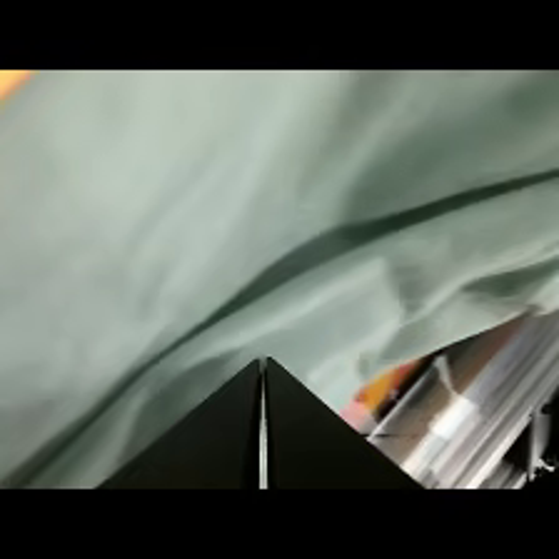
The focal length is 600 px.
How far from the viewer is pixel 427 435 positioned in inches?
15.59

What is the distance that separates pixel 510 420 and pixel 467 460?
0.05m

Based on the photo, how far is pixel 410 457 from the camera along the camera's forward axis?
0.39 m

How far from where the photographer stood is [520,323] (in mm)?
411

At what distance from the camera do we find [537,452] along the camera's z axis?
525 millimetres

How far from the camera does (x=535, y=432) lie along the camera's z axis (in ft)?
1.65

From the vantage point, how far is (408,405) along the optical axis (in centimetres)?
37.0

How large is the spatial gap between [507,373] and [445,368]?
0.09m

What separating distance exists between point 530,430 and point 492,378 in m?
0.10

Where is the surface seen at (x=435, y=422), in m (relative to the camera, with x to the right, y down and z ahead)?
(0.116, 0.089, 0.396)

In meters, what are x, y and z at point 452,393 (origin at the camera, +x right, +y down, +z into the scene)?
(0.127, 0.069, 0.395)

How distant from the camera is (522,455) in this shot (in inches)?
20.21

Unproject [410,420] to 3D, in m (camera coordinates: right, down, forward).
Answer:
(0.095, 0.083, 0.378)

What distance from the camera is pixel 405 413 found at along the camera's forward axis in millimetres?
371

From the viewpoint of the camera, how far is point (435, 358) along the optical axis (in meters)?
0.37

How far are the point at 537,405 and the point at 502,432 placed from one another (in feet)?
0.12
